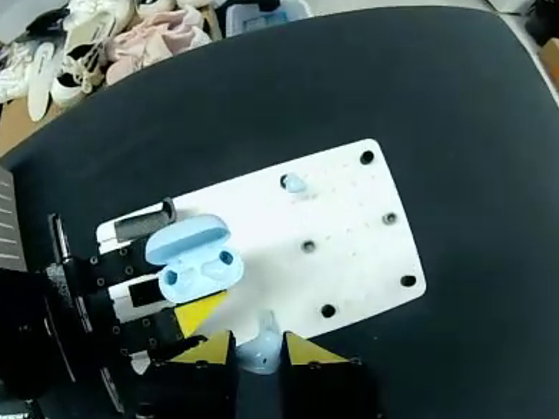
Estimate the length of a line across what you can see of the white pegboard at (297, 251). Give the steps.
Real span ≈ 15.7 cm
Edges: (272, 167), (321, 332)
Span in pixels = √((321 − 272)² + (332 − 167)²) = 172 px
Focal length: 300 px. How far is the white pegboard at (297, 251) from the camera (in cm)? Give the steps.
Distance from the camera = focal length × real span / span in pixels = 300 × 15.7 / 172 = 27.4 cm
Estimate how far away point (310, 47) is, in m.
0.304
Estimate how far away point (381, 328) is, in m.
0.258
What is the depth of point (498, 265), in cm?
25.4
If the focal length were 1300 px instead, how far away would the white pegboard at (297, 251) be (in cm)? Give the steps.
Distance from the camera = focal length × real span / span in pixels = 1300 × 15.7 / 172 = 118.7 cm
